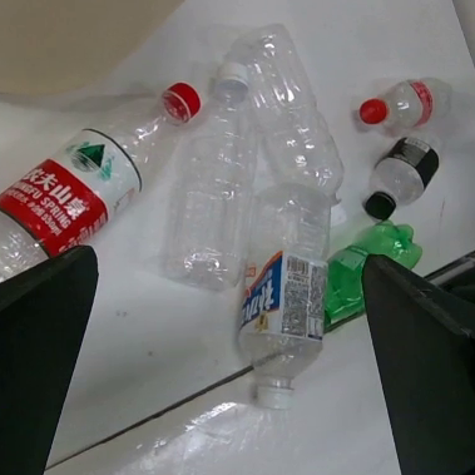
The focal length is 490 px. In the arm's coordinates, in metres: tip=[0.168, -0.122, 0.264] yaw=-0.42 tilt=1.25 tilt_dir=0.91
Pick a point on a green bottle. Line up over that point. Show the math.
Green bottle: pixel (387, 238)
Going straight down, the gripper lands at: (30, 309)
Offset right in the picture: about 0.339 m
Offset up in the picture: about 0.089 m
Picture right, in the arm's axes = (cos(yaw), sin(yaw)) = (cos(-0.42), sin(-0.42)) = (0.913, -0.408)
Picture up, in the arm's axes = (-sin(yaw), cos(yaw)) = (0.408, 0.913)
Move = offset right * picture right + offset up * picture up = 0.339 * (0.913, -0.408) + 0.089 * (0.408, 0.913) = (0.346, -0.057) m
New position = tip + move = (0.168, -0.122) + (0.346, -0.057) = (0.514, -0.179) m
Distance to move = sqrt(0.346^2 + (-0.057)^2) = 0.351 m
Lined up already (within 0.02 m)? 0.351 >= 0.02, so no
